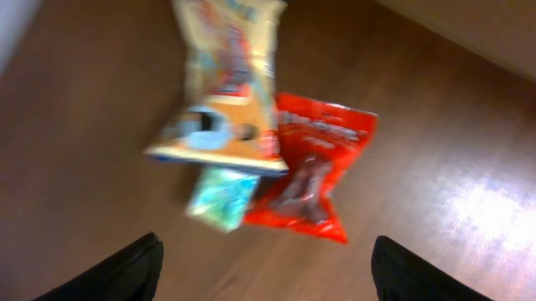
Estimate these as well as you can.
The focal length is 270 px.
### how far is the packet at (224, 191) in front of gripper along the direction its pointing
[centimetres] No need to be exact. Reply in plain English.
Moving straight along its axis, the tool tip reaches the level of the packet at (224, 191) after 17 centimetres.

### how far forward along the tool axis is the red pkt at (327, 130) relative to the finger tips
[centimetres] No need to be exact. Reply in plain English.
Ignoring sideways offset, the red pkt at (327, 130) is ahead of the fingertips along the approach axis by 22 centimetres.

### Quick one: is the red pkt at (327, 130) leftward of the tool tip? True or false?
false

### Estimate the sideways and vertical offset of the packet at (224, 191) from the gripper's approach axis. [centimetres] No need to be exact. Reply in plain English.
In the gripper frame, pointing the fingers straight at the packet at (224, 191) calls for a shift of 5 centimetres left and 9 centimetres down.

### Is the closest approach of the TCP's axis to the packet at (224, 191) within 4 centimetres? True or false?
false

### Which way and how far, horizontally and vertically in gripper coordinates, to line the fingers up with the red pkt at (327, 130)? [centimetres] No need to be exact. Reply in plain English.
The in-plane displacement from the gripper axis to the red pkt at (327, 130) amounts to 7 centimetres right and 4 centimetres down.

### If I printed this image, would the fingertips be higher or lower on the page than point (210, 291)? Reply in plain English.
The fingertips are higher in the image.

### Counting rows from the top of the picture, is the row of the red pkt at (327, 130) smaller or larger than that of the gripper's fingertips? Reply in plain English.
The row number is smaller for the red pkt at (327, 130).

